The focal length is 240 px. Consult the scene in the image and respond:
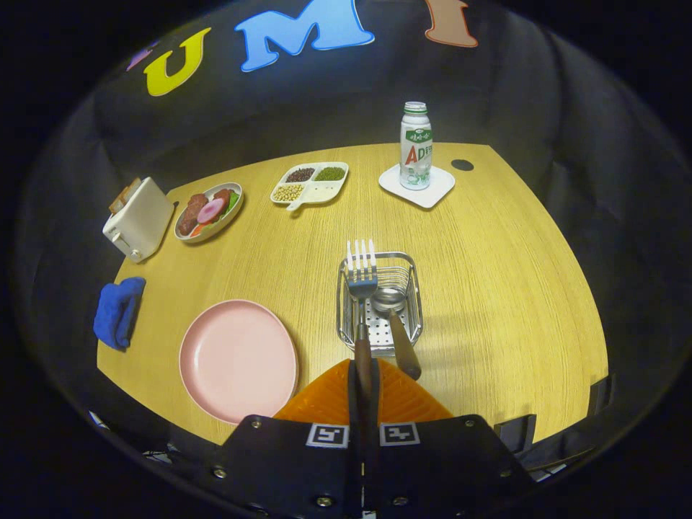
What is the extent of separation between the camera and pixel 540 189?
592mm

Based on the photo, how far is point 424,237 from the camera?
0.36m

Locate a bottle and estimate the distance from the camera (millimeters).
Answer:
(416, 148), 350 millimeters

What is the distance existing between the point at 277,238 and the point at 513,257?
412 mm

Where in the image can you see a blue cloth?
(118, 311)

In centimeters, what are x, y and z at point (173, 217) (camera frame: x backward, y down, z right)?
(-58.5, -15.6, -54.3)

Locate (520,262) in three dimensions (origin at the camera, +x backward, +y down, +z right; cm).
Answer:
(-29.7, 0.1, 27.0)

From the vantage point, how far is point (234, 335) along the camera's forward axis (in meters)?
0.31

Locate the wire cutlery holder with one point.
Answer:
(378, 333)

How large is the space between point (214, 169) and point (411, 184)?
66.9cm

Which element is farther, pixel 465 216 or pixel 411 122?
pixel 465 216

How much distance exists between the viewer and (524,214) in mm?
353

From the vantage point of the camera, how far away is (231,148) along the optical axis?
61.0 centimetres

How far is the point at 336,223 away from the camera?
42.8 cm

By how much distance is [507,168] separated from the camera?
0.46 meters

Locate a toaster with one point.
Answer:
[138, 218]

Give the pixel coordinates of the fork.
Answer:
(361, 277)

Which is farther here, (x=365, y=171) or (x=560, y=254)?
(x=365, y=171)

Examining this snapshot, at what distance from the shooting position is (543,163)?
50.5 cm

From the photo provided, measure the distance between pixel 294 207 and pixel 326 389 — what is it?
15.94 inches

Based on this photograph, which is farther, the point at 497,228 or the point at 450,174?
the point at 450,174

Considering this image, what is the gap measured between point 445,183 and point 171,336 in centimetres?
64.2
